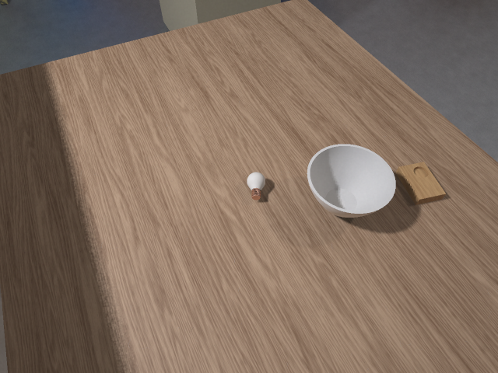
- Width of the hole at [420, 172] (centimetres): 2.8 centimeters
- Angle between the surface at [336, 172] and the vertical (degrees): 31°
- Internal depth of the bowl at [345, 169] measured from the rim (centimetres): 7.9 centimeters
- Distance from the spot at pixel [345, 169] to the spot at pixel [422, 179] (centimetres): 15.6 centimeters
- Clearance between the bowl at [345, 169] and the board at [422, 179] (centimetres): 8.0 centimeters
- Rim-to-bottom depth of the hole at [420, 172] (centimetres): 0.6 centimeters
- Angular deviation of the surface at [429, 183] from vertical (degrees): 90°
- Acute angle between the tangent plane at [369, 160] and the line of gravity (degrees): 20°
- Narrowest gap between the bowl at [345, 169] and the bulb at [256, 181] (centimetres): 8.9 centimeters
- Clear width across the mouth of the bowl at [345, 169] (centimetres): 14.2 centimeters
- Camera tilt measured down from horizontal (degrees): 54°
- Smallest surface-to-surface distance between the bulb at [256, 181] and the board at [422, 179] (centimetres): 27.1 centimeters
